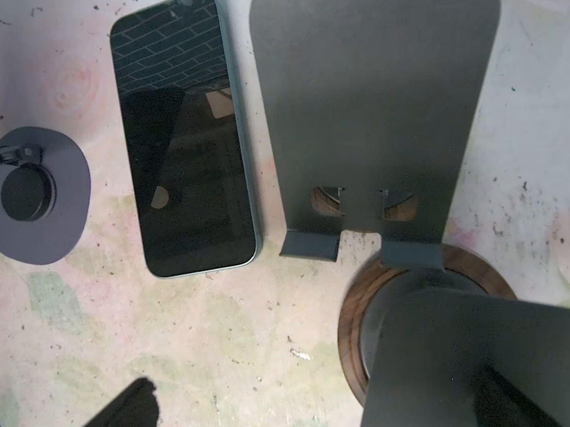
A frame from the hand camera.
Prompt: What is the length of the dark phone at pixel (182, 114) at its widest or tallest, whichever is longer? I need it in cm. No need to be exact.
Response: 15 centimetres

